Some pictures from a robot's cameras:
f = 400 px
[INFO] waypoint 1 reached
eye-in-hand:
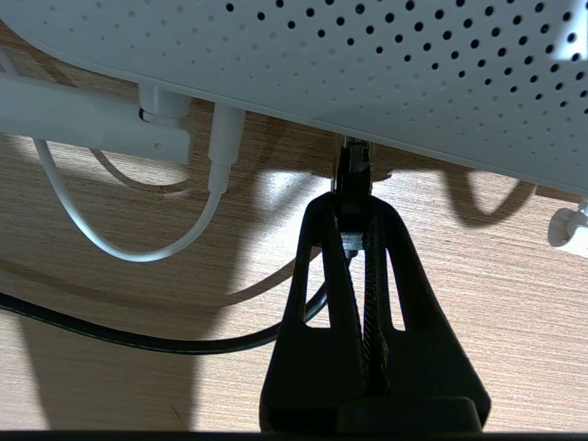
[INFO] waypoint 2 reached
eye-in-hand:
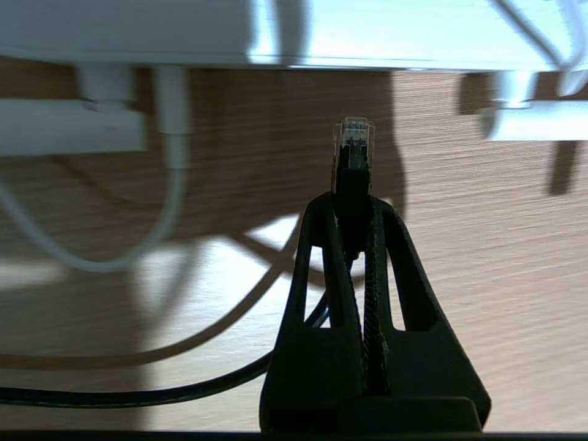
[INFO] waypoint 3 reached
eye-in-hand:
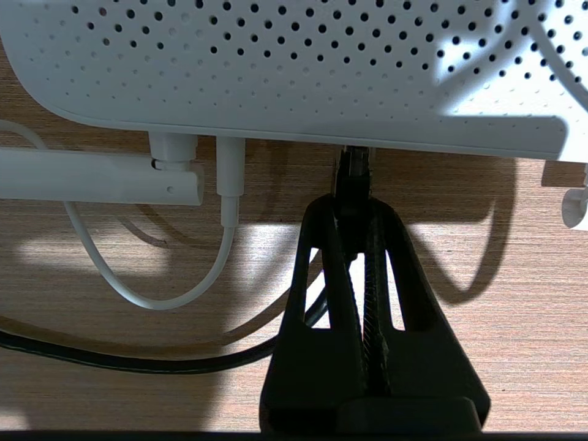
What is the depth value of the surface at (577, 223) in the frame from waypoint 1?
0.120 metres
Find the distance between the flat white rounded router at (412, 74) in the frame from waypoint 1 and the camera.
0.084 metres
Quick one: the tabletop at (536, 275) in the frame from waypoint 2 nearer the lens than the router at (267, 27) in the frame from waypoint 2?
no
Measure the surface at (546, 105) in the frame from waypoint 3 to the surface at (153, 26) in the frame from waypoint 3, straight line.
0.096 metres
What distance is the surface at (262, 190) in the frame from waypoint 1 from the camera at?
0.141 metres
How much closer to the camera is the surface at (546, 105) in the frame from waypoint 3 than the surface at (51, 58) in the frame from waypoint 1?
0.027 metres
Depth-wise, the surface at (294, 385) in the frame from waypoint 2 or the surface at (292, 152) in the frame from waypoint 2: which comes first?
the surface at (294, 385) in the frame from waypoint 2
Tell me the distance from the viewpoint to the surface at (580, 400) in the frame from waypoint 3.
0.167 metres
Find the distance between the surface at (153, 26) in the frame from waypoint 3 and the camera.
0.093 metres
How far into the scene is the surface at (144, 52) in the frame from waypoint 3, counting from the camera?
0.095 metres
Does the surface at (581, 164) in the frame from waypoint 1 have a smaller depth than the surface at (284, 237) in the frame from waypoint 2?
yes
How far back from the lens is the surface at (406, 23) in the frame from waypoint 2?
0.108 metres
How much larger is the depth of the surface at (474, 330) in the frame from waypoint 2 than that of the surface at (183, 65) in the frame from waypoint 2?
0.086 metres
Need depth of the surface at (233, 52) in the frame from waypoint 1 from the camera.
0.084 metres
